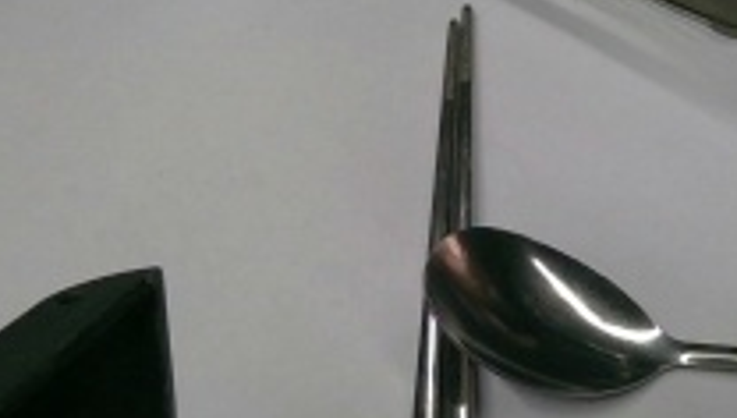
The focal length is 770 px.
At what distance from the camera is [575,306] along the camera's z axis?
0.149 metres

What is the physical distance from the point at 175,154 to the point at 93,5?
102mm

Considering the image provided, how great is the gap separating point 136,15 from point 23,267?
11.5 centimetres

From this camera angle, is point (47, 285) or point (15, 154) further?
point (15, 154)

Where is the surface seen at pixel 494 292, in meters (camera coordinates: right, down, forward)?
(0.025, 0.016, 0.147)

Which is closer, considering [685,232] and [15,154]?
[685,232]

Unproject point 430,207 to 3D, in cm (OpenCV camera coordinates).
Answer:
(1.6, 0.0, 19.2)

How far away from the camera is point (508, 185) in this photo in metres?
0.191

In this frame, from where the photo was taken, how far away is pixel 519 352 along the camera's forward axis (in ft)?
0.466

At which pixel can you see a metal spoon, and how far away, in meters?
[536,320], 0.146 meters

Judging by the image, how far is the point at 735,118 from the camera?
191 millimetres

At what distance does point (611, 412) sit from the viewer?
144 mm

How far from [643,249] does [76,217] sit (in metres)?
0.148

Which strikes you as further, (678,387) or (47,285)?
(47,285)

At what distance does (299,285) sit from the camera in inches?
7.22

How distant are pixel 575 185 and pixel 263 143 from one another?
8.8cm

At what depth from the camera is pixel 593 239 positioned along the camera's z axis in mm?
174

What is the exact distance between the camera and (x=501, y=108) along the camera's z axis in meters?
0.212
